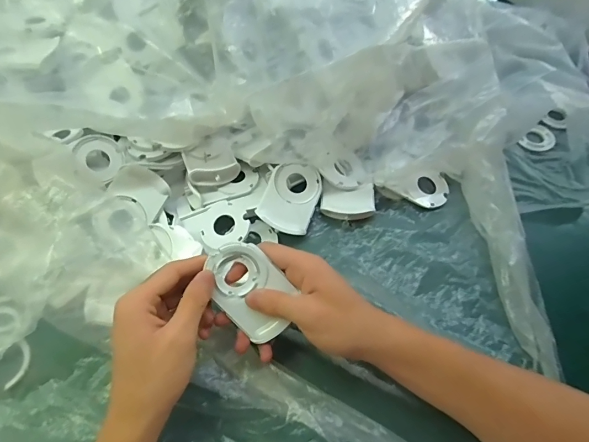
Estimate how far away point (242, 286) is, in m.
0.312
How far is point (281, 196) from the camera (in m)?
0.409
